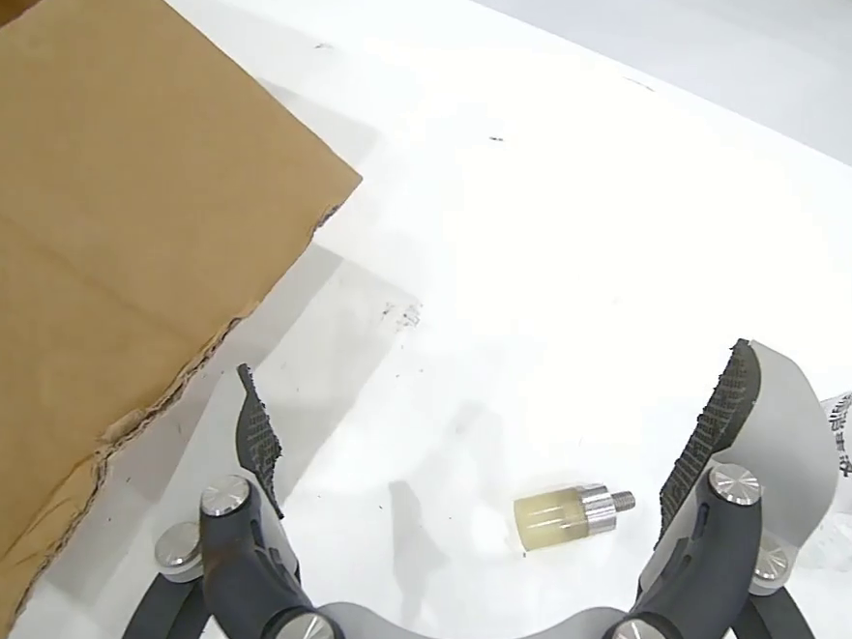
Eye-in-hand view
Q: Width of the little stud at (572, 512) please.
[A] 14 millimeters
[B] 26 millimeters
A: B
Q: how long the little stud at (572, 512) is?
[A] 148 millimeters
[B] 68 millimeters
A: B
